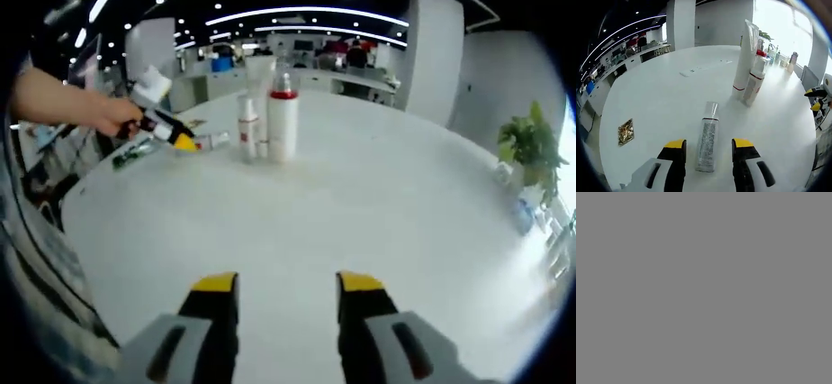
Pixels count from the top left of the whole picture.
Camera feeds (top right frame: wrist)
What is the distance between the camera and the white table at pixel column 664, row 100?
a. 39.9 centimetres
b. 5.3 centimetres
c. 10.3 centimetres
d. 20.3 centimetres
d
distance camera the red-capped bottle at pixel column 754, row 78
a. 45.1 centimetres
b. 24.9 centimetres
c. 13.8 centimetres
c
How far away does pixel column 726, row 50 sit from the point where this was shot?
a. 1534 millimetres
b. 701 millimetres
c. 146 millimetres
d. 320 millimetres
b
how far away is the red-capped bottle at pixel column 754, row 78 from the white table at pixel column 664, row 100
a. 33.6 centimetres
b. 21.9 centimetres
b
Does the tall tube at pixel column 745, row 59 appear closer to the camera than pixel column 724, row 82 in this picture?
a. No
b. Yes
b
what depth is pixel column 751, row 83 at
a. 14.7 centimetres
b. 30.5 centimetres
a
